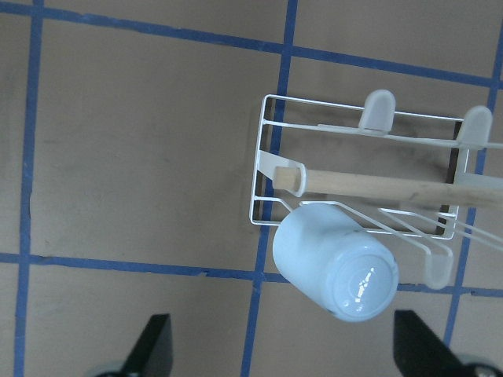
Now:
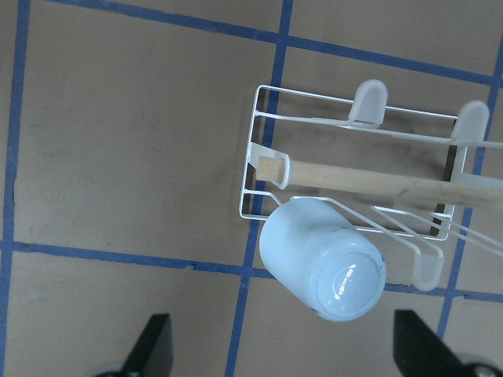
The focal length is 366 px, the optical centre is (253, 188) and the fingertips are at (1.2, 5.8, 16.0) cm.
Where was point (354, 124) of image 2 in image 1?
[363, 131]
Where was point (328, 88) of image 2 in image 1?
[332, 95]
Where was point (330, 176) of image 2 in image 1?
[343, 183]
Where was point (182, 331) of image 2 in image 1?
[196, 337]
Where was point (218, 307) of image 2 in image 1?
[232, 312]
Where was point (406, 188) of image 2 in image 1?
[416, 192]
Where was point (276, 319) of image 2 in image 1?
[288, 322]
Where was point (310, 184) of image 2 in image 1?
[324, 192]
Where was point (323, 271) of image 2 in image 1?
[339, 273]
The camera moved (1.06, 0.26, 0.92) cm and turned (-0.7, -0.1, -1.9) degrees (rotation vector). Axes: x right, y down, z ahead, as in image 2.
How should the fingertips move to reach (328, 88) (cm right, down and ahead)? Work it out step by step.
Match in image 1: (332, 95)
Lens distortion: small
With the camera's turn undone = (332, 95) rotated by (0.7, 0.1, 1.9) degrees = (336, 93)
Disparity in x = 336 − 328 = 8 px, too small to triangulate
Depth by eye ≈ 36.8 cm
Right of the camera = (x − centre x) × depth ÷ focal length = (328 − 253) × 36.8 ÷ 366 = 7.5 cm
Down from the camera = (y − centre y) × depth ÷ focal length = (88 − 188) × 36.8 ÷ 366 = -10.1 cm
From the fingertips = (right, down, depth) − fingertips = (7.5, -10.1, 36.8) − (1.2, 5.8, 16.0) = (6.3, -15.9, 20.8) cm
Between the fingers? no
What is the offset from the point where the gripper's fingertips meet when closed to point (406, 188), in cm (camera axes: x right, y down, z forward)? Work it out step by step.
Match in image 1: (416, 192)
Lens distortion: small
With the camera's turn undone = (416, 192) rotated by (0.7, 0.1, 1.9) degrees = (417, 193)
Disparity in x = 417 − 406 = 11 px
Pixels from centre = 417 − 253 = 164 px
Depth = (focal length × move right − pixels from centre × move ahead) ÷ disparity = (366 × 1.06 − 164 × 0.92) ÷ 11 = (387.96 − 150.88) ÷ 11 = 237.08 ÷ 11 = 21.6 cm
Right of the camera = (x − centre x) × depth ÷ focal length = (406 − 253) × 21.6 ÷ 366 = 9.0 cm
Down from the camera = (y − centre y) × depth ÷ focal length = (188 − 188) × 21.6 ÷ 366 = 0.0 cm
From the fingertips = (right, down, depth) − fingertips = (9.0, 0.0, 21.6) − (1.2, 5.8, 16.0) = (7.8, -5.8, 5.6) cm
Between the fingers? no
